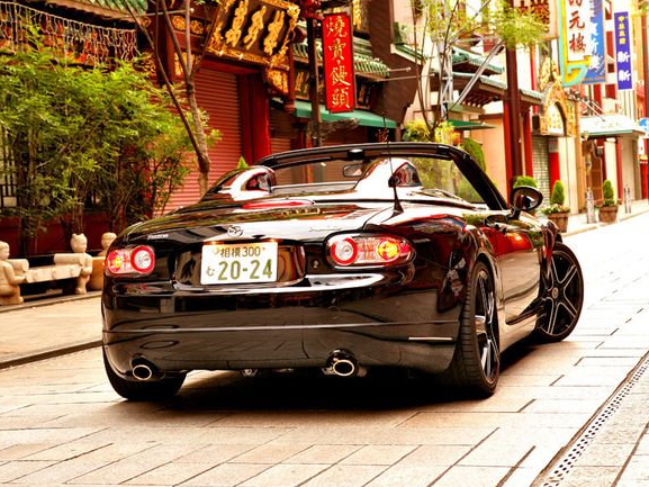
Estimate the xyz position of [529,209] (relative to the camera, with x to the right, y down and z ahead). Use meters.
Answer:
(1.31, -0.22, 7.78)

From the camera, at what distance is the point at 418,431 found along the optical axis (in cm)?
533

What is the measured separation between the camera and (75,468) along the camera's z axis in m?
4.83

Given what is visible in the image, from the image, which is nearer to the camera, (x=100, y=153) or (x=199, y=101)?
(x=100, y=153)

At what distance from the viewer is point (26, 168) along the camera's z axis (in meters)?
16.5

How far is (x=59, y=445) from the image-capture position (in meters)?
5.39

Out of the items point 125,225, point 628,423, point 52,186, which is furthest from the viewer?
point 125,225

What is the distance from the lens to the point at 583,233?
1217 inches

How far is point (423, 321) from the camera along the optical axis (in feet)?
18.4

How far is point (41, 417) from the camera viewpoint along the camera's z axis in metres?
6.32

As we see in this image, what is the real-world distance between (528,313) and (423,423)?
6.90ft

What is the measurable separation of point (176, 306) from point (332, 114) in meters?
22.3

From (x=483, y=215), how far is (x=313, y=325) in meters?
1.65

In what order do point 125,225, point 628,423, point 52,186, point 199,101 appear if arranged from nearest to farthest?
point 628,423, point 52,186, point 125,225, point 199,101

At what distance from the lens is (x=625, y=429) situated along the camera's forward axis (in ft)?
16.9

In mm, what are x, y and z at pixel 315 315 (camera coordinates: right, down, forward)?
(-41, 324, 5471)

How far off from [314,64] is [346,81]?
20.2ft

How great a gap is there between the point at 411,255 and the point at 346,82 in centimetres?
2150

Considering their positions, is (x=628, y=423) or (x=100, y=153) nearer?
(x=628, y=423)

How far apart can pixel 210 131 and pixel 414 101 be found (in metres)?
13.8

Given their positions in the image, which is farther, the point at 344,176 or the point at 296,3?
the point at 296,3

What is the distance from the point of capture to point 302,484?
4.36 metres

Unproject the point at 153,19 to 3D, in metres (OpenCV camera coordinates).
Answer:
(-3.09, -4.04, 21.84)
